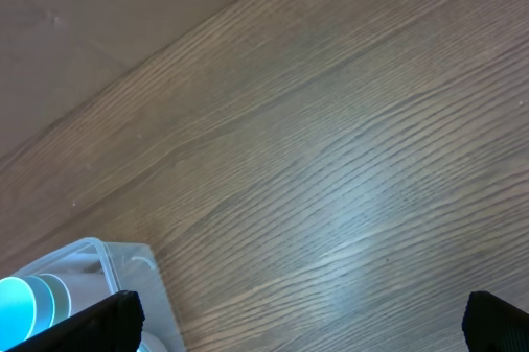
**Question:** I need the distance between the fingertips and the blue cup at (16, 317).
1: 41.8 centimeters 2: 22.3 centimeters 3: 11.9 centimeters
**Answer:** 1

